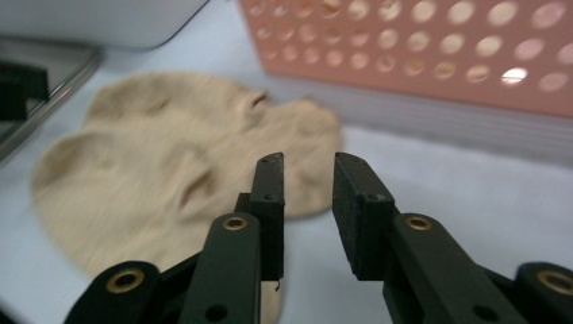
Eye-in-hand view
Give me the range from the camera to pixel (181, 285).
around 63 mm
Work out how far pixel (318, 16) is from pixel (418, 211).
around 111 mm
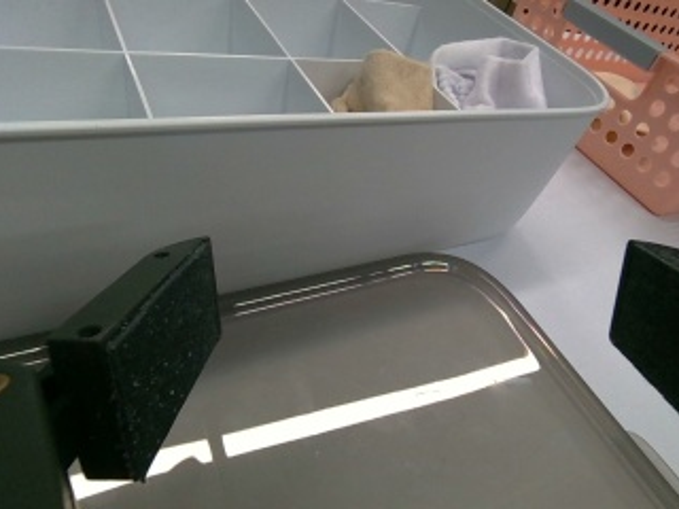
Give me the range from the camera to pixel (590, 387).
around 179 mm
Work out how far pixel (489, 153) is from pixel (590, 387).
around 103 mm
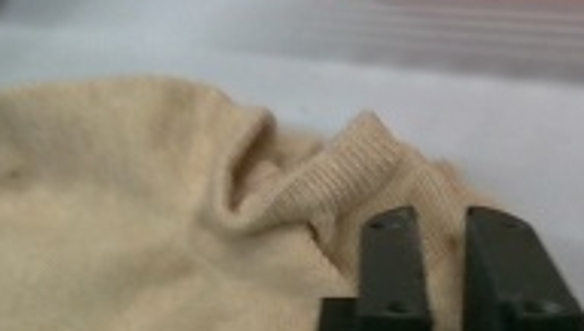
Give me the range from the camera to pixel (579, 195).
around 133 mm
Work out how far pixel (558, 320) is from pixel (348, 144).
around 67 mm
